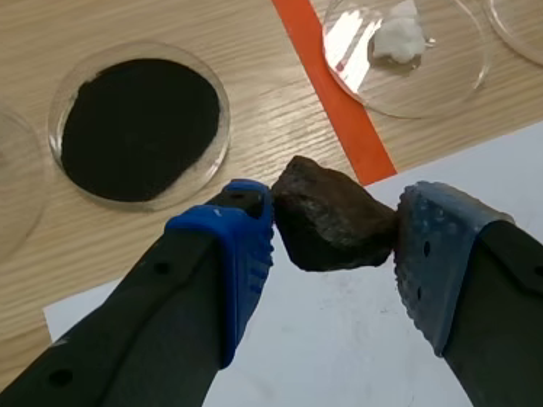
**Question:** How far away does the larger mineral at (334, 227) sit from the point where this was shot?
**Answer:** About 14.1 cm from the camera.

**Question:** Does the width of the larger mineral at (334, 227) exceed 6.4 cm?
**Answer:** Nope.

